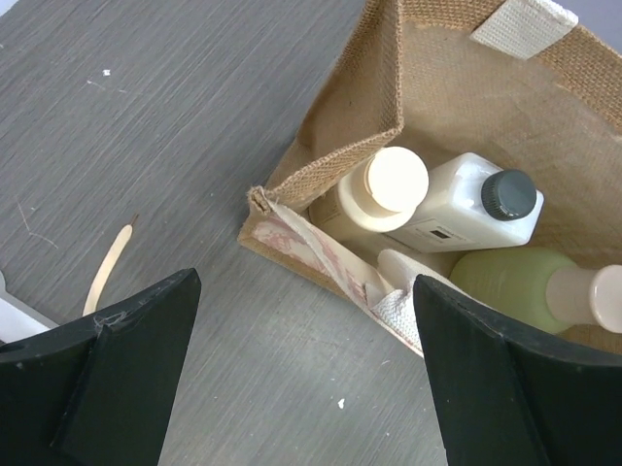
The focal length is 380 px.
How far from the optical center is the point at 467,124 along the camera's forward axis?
0.957 feet

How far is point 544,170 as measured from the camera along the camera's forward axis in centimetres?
29.3

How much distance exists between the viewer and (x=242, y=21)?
1.372ft

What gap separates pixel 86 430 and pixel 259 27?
43.9cm

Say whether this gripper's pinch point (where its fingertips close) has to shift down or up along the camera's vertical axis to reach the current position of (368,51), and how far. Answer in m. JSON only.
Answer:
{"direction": "up", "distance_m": 0.113}

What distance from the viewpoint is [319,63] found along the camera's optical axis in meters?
0.432

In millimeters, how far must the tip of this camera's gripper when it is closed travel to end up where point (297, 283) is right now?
259

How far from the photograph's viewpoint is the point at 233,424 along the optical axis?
0.380 meters

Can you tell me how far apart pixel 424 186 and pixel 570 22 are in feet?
0.395

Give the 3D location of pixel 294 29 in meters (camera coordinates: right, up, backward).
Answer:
(-0.018, 0.233, -0.429)

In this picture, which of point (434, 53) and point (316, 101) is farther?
point (316, 101)

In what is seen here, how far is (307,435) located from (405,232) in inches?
9.17

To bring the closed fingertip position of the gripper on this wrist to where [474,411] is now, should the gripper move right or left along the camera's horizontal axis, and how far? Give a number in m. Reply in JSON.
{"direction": "right", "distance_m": 0.044}

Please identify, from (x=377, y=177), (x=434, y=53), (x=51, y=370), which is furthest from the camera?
(x=377, y=177)

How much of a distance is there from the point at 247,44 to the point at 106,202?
226mm

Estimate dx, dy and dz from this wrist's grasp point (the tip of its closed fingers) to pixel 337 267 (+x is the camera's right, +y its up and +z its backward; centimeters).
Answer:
(1.4, 0.2, -2.3)

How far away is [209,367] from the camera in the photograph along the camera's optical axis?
380 millimetres

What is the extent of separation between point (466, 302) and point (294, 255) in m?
0.296

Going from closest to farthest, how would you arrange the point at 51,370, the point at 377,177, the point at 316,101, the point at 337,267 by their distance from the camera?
the point at 51,370, the point at 337,267, the point at 377,177, the point at 316,101

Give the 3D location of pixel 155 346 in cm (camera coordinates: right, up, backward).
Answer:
(-4.4, -3.1, -10.6)

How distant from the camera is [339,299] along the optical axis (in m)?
0.413

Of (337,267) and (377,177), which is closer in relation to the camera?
(337,267)

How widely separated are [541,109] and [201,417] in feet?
1.287

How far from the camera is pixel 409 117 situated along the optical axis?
28.9cm

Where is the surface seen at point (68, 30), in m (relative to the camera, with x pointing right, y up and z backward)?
(-0.246, 0.207, -0.382)

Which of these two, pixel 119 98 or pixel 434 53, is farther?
pixel 119 98

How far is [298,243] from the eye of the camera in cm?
39.3
